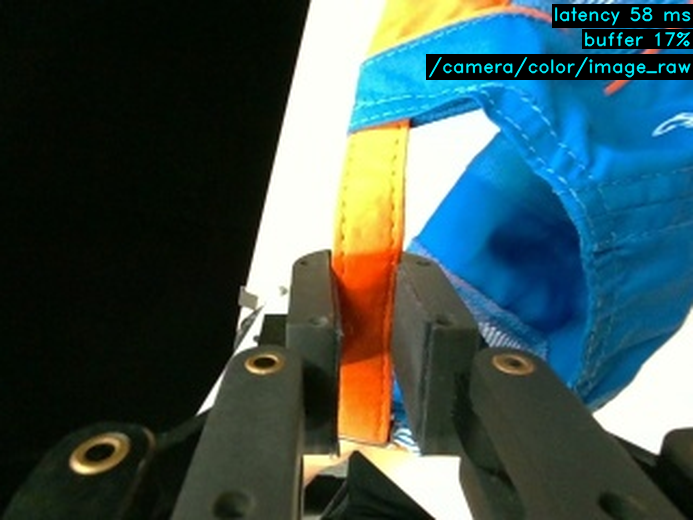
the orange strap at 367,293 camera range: 4.3 inches.
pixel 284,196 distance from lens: 23.1 inches.
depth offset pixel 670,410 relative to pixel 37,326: -30.5 inches.
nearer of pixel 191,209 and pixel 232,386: Pixel 232,386.
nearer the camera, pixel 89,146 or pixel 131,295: Pixel 89,146.
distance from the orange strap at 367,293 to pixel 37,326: 47.1 inches.
